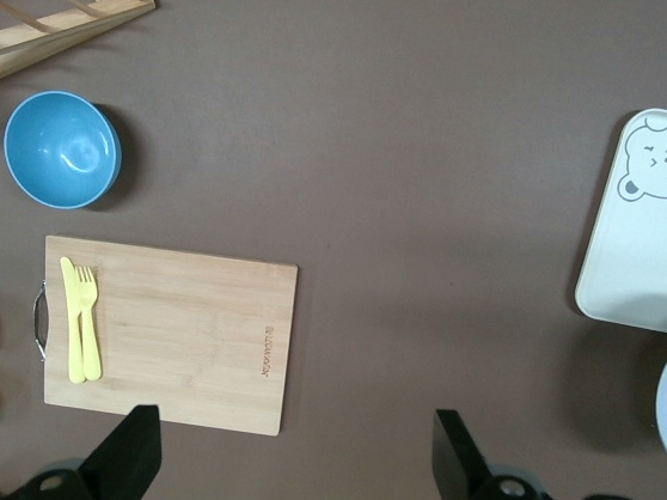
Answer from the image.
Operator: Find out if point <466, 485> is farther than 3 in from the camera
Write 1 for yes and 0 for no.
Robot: 1
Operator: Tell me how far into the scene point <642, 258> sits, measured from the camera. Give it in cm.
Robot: 59.2 cm
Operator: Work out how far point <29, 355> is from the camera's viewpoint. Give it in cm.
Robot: 63.1 cm
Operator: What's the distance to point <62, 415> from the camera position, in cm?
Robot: 64.3 cm
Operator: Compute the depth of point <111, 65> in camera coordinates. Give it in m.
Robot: 0.573 m
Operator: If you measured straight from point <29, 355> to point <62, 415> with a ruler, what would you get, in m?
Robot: 0.097 m
